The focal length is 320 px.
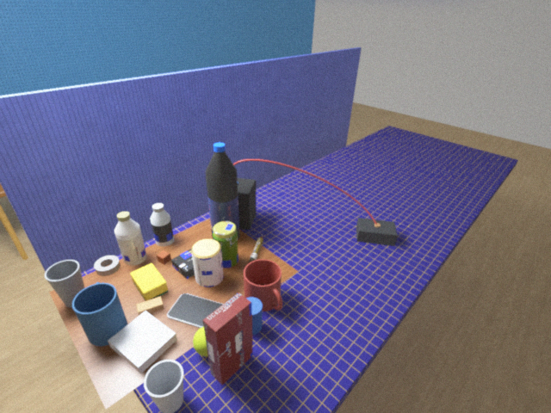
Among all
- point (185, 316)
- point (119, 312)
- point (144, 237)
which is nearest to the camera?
point (119, 312)

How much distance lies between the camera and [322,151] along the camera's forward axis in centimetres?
207.6

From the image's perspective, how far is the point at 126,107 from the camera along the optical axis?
3.489 ft

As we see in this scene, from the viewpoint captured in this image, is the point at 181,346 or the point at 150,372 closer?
the point at 150,372

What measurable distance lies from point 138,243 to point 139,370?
1.138 feet

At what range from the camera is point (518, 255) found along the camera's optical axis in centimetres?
208.6

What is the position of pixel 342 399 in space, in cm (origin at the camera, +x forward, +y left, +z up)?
(61.7, -12.9, -37.4)

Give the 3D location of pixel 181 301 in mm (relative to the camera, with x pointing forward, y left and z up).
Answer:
(789, 234, -236)

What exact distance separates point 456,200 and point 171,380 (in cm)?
116.5

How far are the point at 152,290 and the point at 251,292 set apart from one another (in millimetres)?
249

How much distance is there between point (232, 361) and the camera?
2.048ft

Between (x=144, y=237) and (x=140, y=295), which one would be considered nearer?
(x=140, y=295)

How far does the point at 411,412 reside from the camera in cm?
127.0

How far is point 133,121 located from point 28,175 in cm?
34.9

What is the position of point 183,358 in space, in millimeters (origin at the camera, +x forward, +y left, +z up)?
(674, 194, -322)

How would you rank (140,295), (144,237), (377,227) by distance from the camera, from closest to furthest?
(140,295) < (377,227) < (144,237)

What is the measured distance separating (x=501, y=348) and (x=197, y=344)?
1.56 m

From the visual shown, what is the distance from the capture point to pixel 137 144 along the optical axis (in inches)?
44.93

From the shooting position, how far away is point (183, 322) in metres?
0.74

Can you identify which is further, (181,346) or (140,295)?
(140,295)

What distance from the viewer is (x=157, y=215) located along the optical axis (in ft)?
3.03

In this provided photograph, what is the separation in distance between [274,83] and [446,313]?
147.7 centimetres

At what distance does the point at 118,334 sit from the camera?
0.69 m
